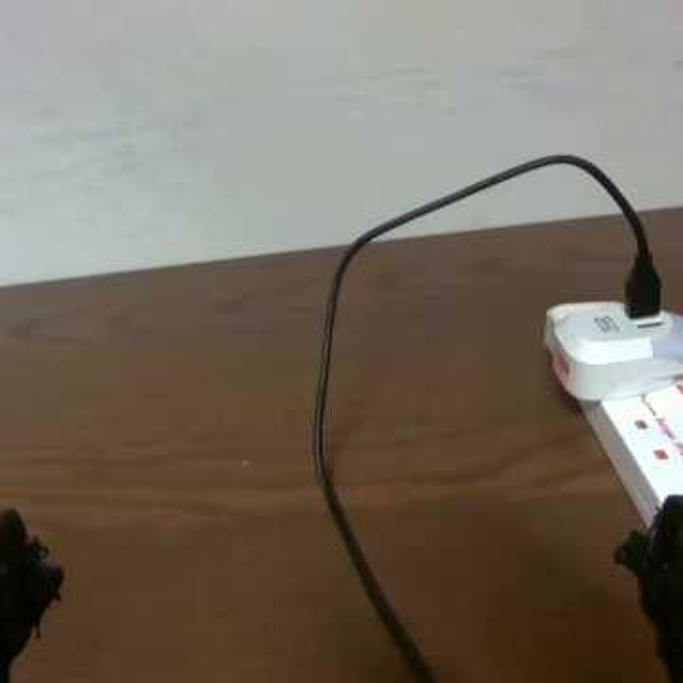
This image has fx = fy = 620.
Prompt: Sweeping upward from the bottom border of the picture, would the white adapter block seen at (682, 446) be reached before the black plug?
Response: Yes

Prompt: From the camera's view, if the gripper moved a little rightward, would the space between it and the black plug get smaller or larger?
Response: Smaller

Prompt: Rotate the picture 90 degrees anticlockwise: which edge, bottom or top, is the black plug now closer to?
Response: Top

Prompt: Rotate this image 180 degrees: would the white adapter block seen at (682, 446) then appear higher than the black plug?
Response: Yes

